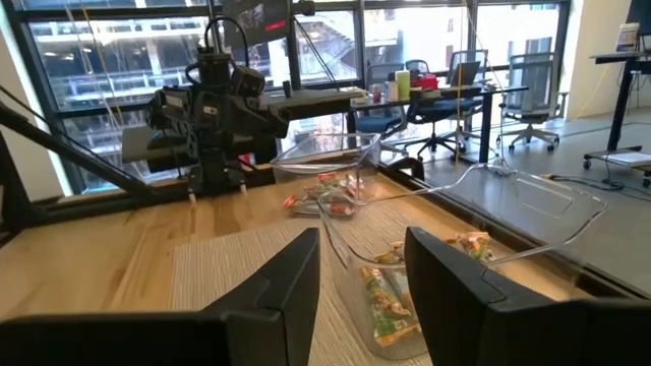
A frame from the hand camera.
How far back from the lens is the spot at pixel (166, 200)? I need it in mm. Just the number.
697
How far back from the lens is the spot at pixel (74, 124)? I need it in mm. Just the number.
3186
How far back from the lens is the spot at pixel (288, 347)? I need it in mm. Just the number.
65
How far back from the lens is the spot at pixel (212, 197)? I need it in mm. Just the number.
702
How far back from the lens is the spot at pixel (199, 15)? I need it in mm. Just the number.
3211
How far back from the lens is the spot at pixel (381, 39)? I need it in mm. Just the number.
3547
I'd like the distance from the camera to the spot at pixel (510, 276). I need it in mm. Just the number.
380
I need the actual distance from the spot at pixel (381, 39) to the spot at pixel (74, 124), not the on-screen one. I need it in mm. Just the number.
3228
